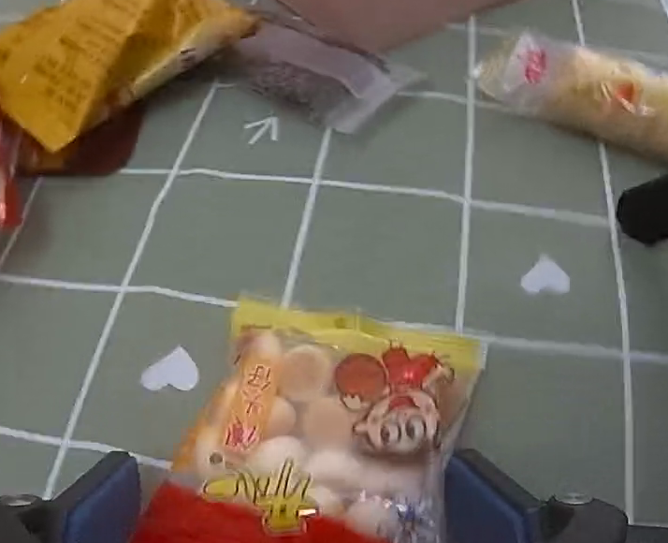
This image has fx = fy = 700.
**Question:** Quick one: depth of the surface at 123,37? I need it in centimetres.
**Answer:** Estimated at 22 centimetres.

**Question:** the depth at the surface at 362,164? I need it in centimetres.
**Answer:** It's about 22 centimetres away.

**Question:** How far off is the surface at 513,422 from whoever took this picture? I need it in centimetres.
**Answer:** The camera is 17 centimetres from the surface at 513,422.

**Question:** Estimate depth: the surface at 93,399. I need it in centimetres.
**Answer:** About 17 centimetres.

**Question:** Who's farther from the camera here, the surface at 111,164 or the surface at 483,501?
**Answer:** Looks like the surface at 111,164.

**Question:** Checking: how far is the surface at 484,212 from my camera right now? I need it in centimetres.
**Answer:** Approximately 21 centimetres.

